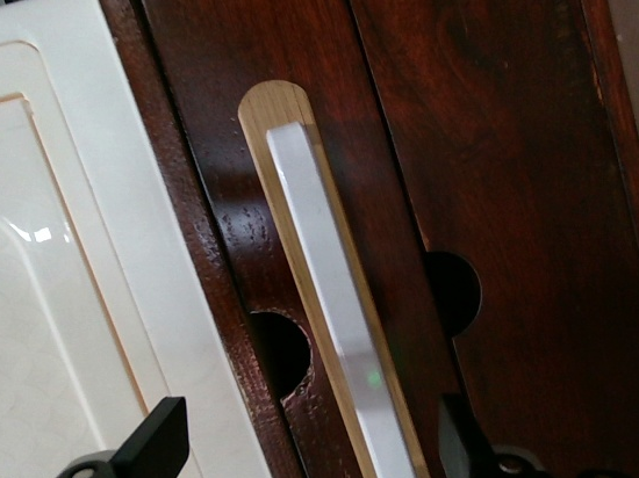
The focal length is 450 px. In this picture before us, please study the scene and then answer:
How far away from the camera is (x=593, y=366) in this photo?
0.206 m

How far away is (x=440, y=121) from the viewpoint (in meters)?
0.187

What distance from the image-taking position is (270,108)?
18.0cm

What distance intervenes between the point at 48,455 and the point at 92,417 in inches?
0.98

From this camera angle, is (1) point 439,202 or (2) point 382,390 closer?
(2) point 382,390

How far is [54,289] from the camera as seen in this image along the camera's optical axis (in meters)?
0.189

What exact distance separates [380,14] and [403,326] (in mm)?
131

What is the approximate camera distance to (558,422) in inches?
8.21

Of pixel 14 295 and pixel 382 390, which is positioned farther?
pixel 14 295

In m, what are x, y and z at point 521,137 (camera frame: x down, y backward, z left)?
(-0.044, -0.190, -0.087)

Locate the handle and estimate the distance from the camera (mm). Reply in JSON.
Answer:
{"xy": [327, 267], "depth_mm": 159}

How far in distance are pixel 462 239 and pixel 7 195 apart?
187mm

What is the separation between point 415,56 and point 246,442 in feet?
0.597

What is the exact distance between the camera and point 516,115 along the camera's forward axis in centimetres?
18.9

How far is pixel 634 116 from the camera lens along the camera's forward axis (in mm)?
194

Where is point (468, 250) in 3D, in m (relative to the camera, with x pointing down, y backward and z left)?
(0.005, -0.194, -0.066)

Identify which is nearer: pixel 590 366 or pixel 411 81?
pixel 411 81

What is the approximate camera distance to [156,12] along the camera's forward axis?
17.7cm
